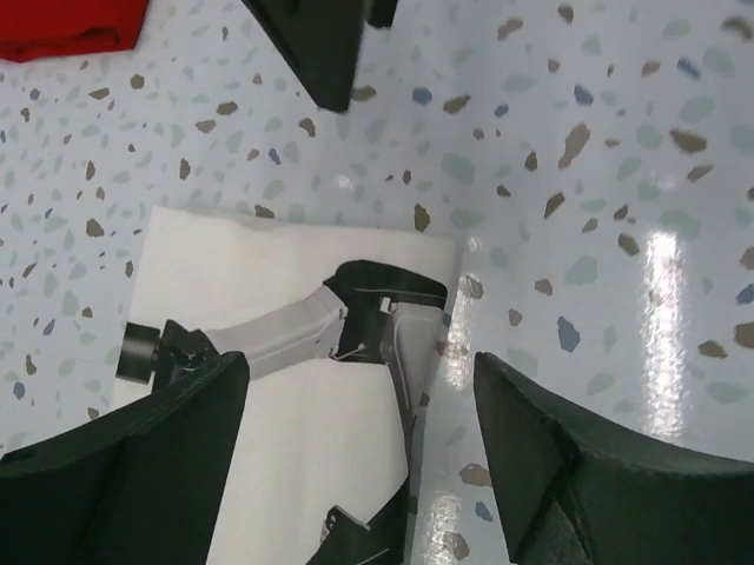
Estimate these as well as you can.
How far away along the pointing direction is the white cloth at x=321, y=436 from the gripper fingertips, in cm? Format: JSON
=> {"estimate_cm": 2.8}
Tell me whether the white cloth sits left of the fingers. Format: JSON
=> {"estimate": true}
